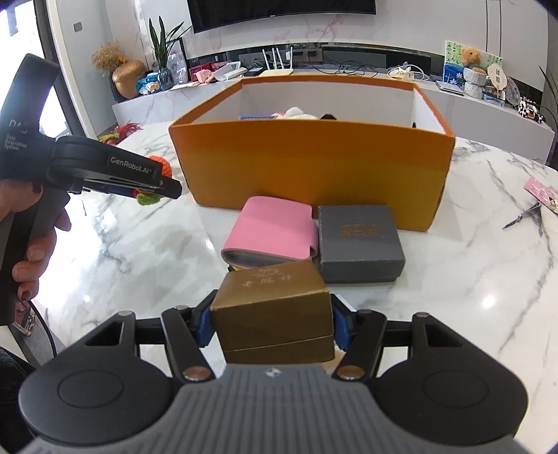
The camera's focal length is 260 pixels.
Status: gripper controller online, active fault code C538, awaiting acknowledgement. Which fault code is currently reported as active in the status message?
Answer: The active fault code is C538.
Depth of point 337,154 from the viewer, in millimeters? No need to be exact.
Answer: 229 millimetres
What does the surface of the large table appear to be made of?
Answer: The surface of the table appears to be made of marble or a marble-patterned material.
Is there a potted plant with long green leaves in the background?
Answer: Yes, a potted plant with long green leaves is visible in the background.
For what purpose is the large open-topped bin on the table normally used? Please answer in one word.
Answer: Storage
